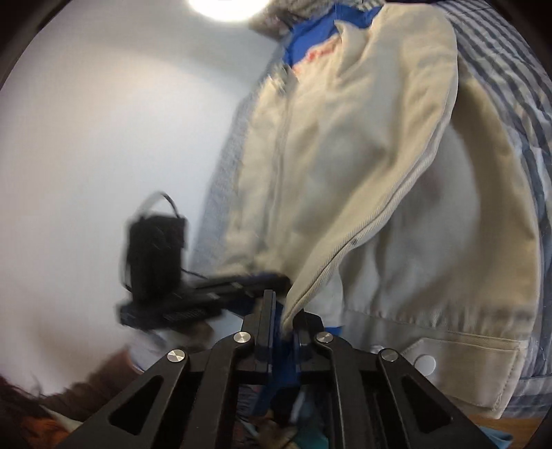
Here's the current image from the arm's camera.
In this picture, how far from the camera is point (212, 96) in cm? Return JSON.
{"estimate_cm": 74.4}
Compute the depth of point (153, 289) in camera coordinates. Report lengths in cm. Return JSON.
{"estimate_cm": 15.3}
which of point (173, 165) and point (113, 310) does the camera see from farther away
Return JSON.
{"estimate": "point (173, 165)"}
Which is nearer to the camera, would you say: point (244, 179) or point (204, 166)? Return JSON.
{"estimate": "point (244, 179)"}
